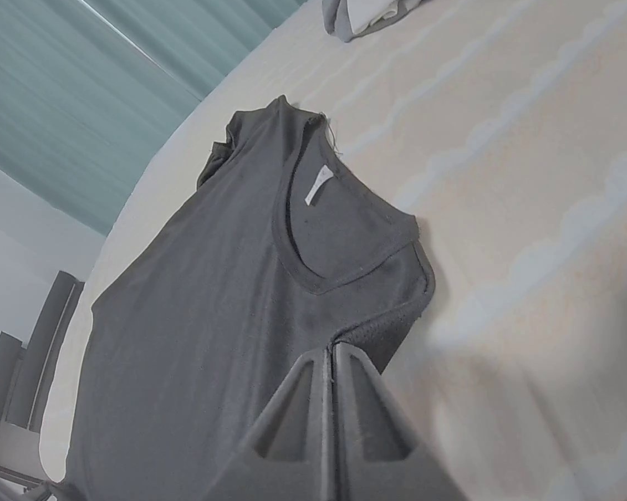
Estimate the real-world distance between the point at x=137, y=33 and the point at x=424, y=85. Measured point to point, the point at x=137, y=33 and the point at x=424, y=85 are 1739 millimetres apart.
nearer the camera? the point at x=105, y=201 or the point at x=462, y=406 Depth-wise, of the point at x=105, y=201 and the point at x=462, y=406, the nearer is the point at x=462, y=406.
How far away does the point at x=405, y=153 sit from the point where this was shot? Seen from the camera, the point at x=405, y=153 lies at a depth of 174 millimetres.
How distant is the point at x=549, y=5 from the point at x=462, y=406? distance from the point at x=462, y=406 to the point at x=549, y=5 is roughly 269 millimetres
Estimate depth: the point at x=424, y=85. From the lens, the point at x=424, y=85 is about 189 millimetres away.
At what distance from the camera does the point at x=495, y=414 appear? The camera sees the point at x=495, y=414 at a depth of 89 millimetres.
The point at x=549, y=5 closer than the point at x=137, y=33? Yes
